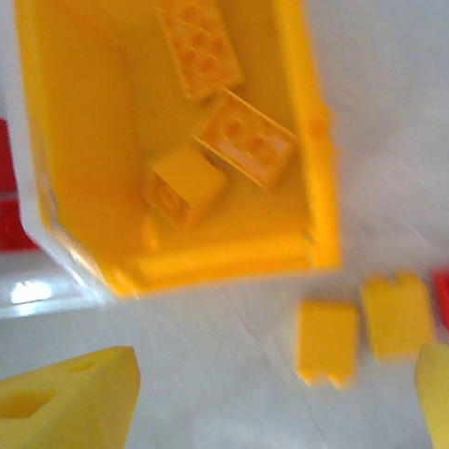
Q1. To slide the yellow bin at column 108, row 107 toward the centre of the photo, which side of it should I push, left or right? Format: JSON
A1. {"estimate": "left"}

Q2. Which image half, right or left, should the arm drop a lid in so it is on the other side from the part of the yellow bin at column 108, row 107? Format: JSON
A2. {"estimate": "right"}

